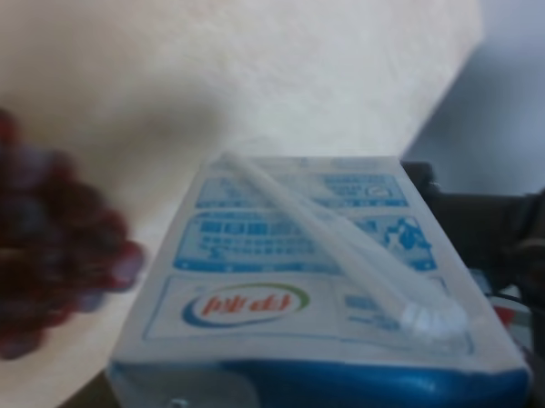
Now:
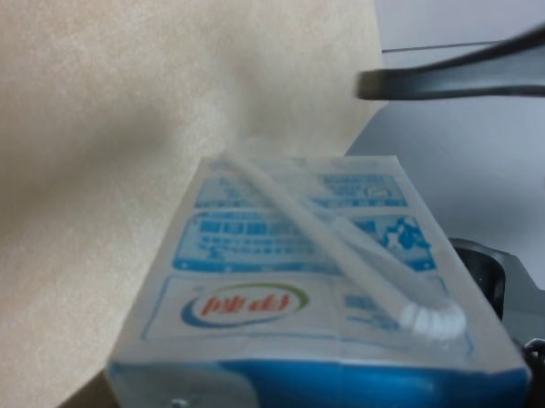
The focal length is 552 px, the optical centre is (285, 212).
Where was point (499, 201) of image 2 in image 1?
out of view
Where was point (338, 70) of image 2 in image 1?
[430, 12]
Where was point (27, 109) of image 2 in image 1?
[168, 91]
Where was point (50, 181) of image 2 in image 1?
[190, 152]
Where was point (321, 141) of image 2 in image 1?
[415, 87]
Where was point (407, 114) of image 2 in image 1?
[500, 49]
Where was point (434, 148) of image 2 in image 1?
[529, 82]
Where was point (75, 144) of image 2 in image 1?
[207, 118]
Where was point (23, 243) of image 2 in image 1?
[173, 207]
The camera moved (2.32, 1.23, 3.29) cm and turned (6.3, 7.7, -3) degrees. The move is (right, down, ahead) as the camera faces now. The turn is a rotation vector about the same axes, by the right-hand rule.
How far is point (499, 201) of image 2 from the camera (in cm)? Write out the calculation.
In image 1: out of view, so can't triangulate
Depth by eye ≈ 71.8 cm
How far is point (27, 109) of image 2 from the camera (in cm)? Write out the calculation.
In image 1: (168, 91)
Lens distortion: small
Without the rotation = (168, 91) rotated by (-6.3, -7.7, 3) degrees = (96, 142)
Shift in x = 96 - 27 = 69 px
Pixels from centre = 96 - 285 = -189 px
Depth = (focal length × move right - pixels from centre × move ahead) / shift = (552 × 2.32 - (-189) × 3.29) / 69 = (1280.64 - (-621.81)) / 69 = 1902.45 / 69 = 27.6 cm
